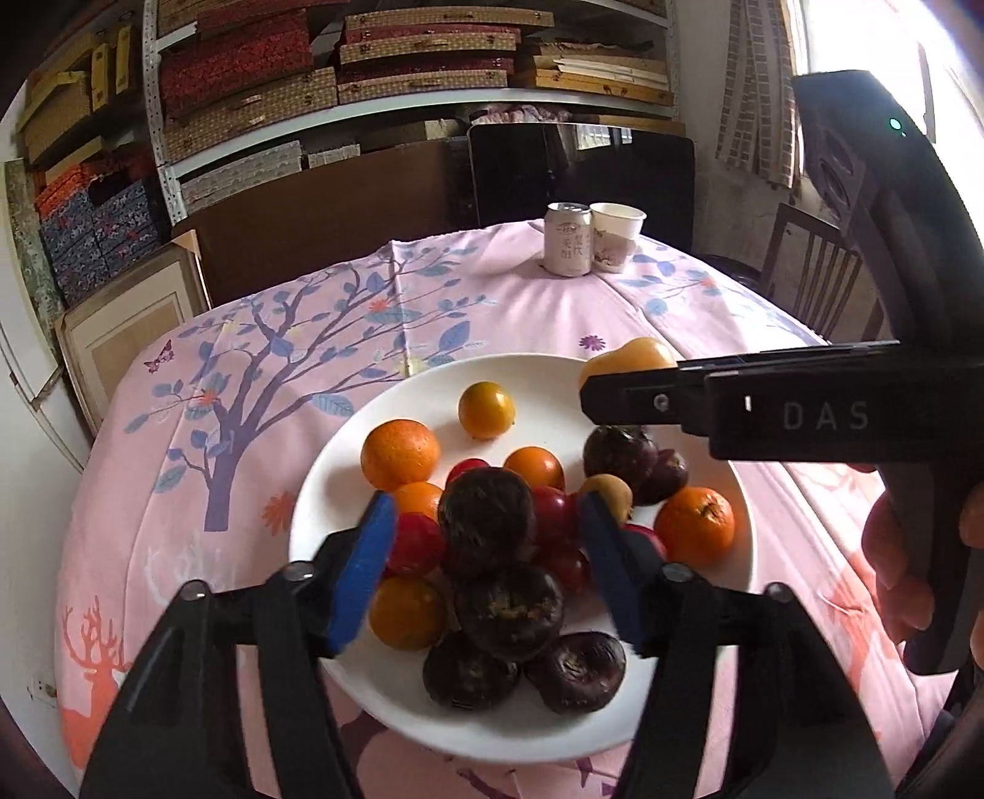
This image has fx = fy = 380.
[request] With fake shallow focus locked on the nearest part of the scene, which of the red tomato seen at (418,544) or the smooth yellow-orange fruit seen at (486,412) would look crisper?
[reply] the red tomato
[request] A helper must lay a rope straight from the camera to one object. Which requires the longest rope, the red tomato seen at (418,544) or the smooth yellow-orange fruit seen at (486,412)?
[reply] the smooth yellow-orange fruit
